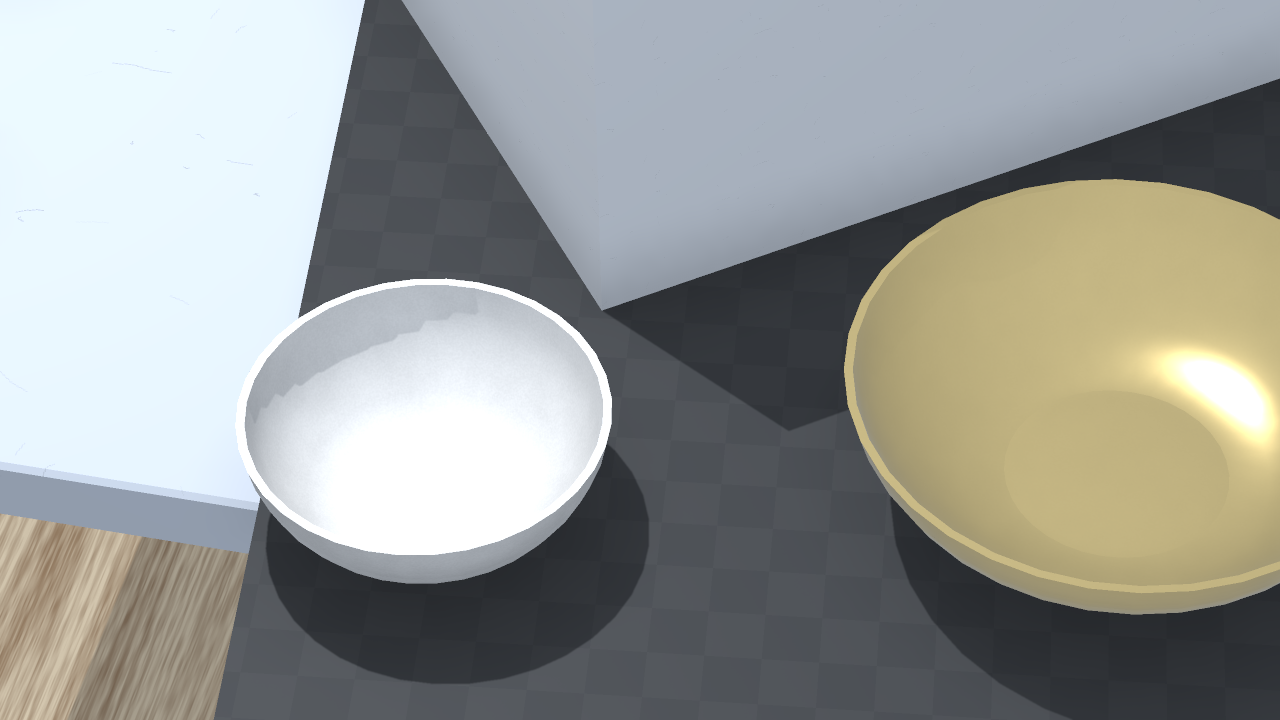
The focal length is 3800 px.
> If I drew a straight line from the spot at (393, 657) to the bowl at (1084, 393), how long would it be? Answer in feet. Digits only.
0.9
> How far do you reckon the spot at (364, 134) is from the spot at (1278, 268)? Answer in feet. Digits only.
1.1
> Give me the direct distance from the spot at (613, 154) to the spot at (1051, 227). Answer in feet. Digits only.
0.5
> In this photo, does the spot at (829, 10) lie less than 2 feet from the point the shot was taken from?
no
> Give me the range from the camera to the spot at (1278, 268). Answer in feet. Digits only.
4.3
> I want to know how far the bowl at (1084, 393) is from the camera. Answer in feet. Digits only.
4.4
> How far off is the spot at (1051, 227) from whoever took this picture? Answer in feet. Digits only.
4.4
